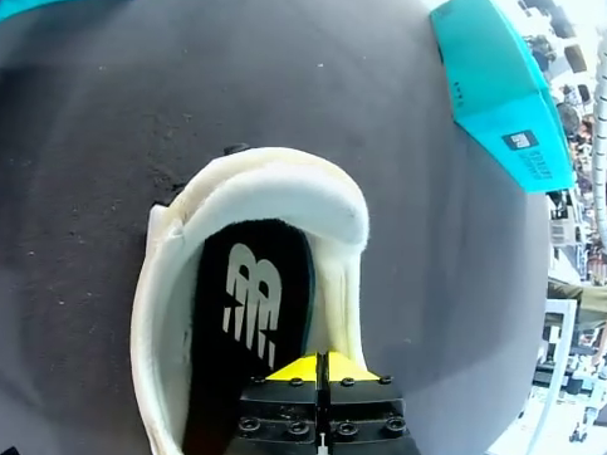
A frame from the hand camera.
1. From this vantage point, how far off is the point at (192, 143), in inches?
6.2 inches
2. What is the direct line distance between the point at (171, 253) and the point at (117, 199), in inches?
4.2 inches
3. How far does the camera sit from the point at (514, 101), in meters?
0.223 meters
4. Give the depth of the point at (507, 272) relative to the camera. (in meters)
0.358 meters
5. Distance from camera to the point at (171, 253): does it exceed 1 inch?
yes
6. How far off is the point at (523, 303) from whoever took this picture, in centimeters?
40.9 centimeters
